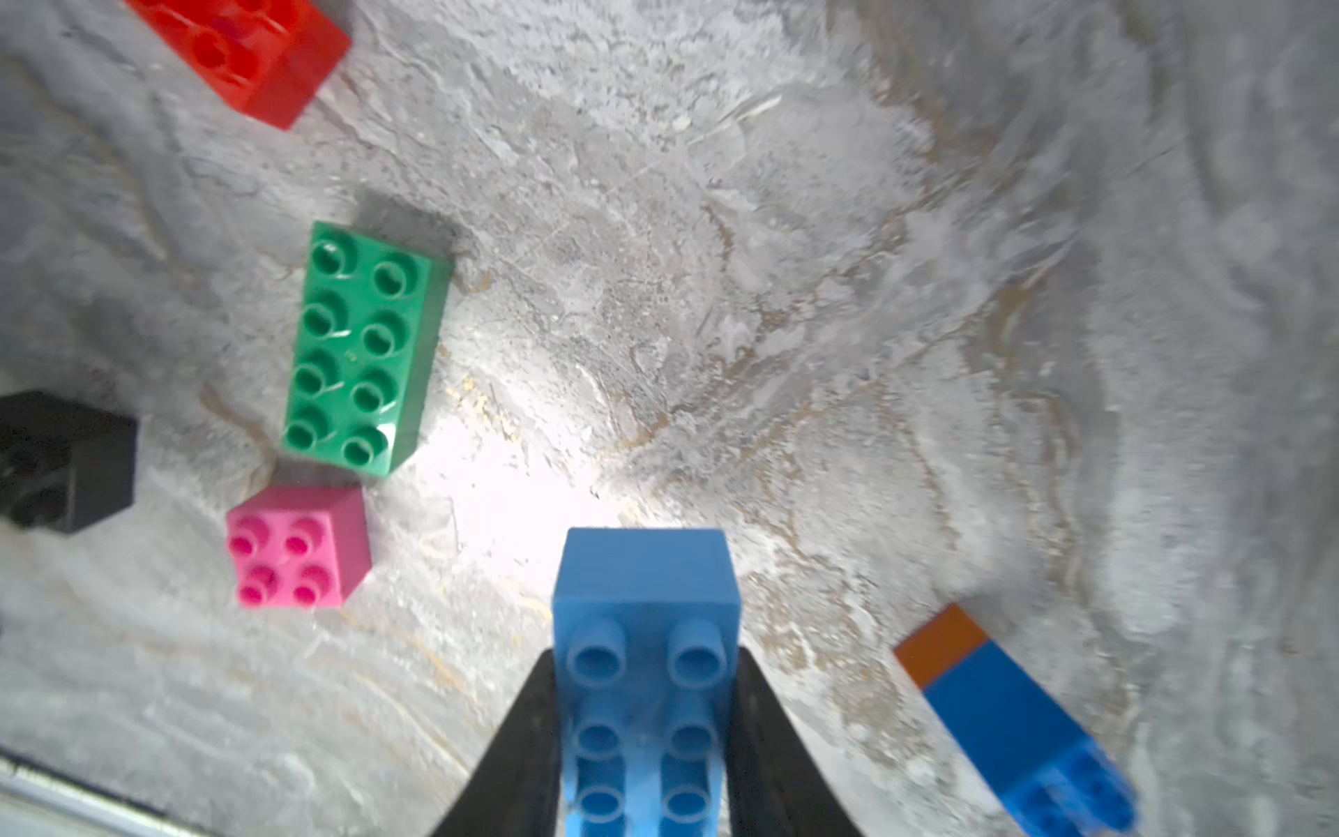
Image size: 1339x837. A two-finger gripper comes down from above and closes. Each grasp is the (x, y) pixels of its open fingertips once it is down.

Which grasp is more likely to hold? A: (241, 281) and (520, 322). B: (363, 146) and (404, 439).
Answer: A

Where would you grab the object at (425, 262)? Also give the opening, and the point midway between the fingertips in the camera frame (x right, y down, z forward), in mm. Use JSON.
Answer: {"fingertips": [[284, 322], [463, 377]], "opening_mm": 54, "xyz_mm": [-86, -17, 147]}

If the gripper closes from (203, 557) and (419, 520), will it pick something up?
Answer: Yes

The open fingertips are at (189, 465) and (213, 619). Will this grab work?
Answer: No

